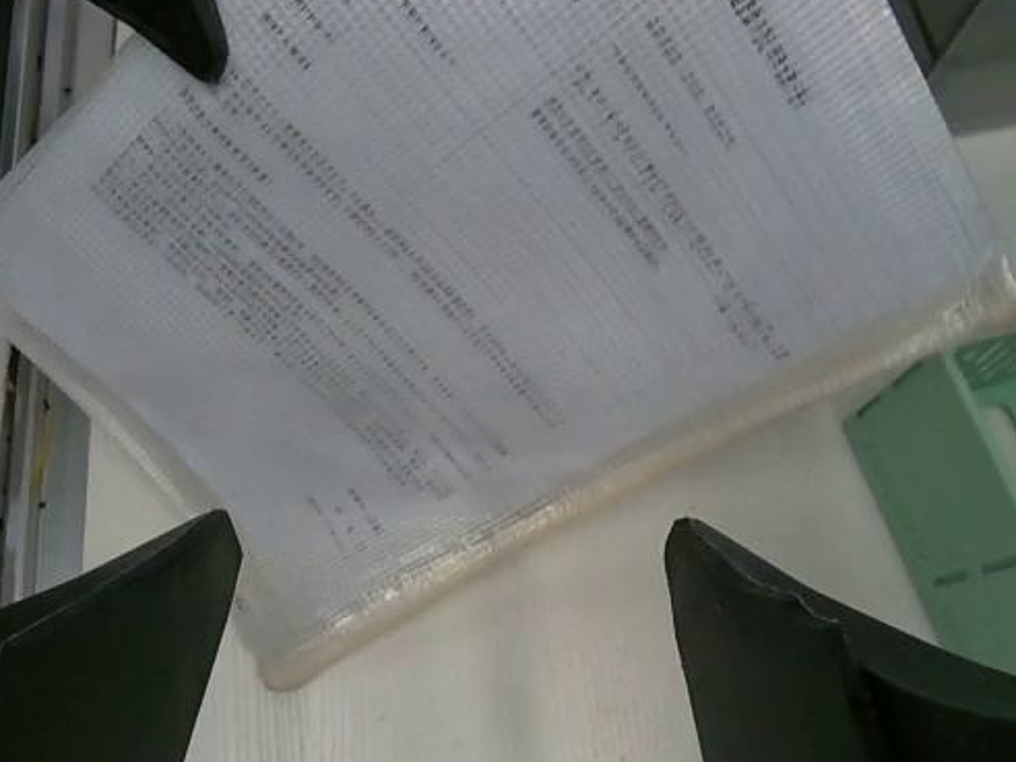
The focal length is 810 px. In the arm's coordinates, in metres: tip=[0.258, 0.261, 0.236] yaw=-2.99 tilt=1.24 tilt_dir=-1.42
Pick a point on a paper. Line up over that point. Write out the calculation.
Paper: at (498, 207)
Where the gripper would land: (461, 659)
Offset right in the picture ≈ 0.011 m
Offset up in the picture ≈ 0.127 m
Picture right, in the arm's axes = (cos(yaw), sin(yaw)) = (cos(-2.99), sin(-2.99)) = (-0.989, -0.151)
Picture up, in the arm's axes = (-sin(yaw), cos(yaw)) = (0.151, -0.989)
Move = offset right * picture right + offset up * picture up = 0.011 * (-0.989, -0.151) + 0.127 * (0.151, -0.989) = (0.008, -0.127) m
Target = tip + move = (0.258, 0.261) + (0.008, -0.127) = (0.266, 0.134) m
Distance to move = sqrt(0.008^2 + (-0.127)^2) = 0.127 m
Lined up before the move (within 0.02 m)? 0.127 >= 0.02, so no
